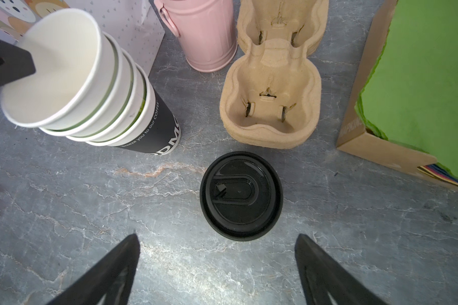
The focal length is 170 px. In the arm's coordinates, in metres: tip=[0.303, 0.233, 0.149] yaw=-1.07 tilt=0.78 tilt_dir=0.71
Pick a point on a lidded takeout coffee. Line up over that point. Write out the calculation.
Lidded takeout coffee: at (241, 195)
Spot straight below the gripper: (231, 225)
Error right in the picture ≈ 0.010 m
Error up in the picture ≈ 0.026 m
Picture right, in the arm's axes = (cos(yaw), sin(yaw)) = (cos(-1.07), sin(-1.07)) = (0.480, -0.877)
Picture up, in the arm's axes = (-sin(yaw), cos(yaw)) = (0.877, 0.480)
Move = error right · picture right + error up · picture up = 0.010 · (0.480, -0.877) + 0.026 · (0.877, 0.480) = (0.028, 0.004) m
Target = tip + move = (0.303, 0.233) + (0.028, 0.004) = (0.331, 0.237) m
Distance to move = √(0.028² + 0.004²) = 0.028 m
Lined up to begin with (within 0.02 m)? 0.028 ≥ 0.02, so no
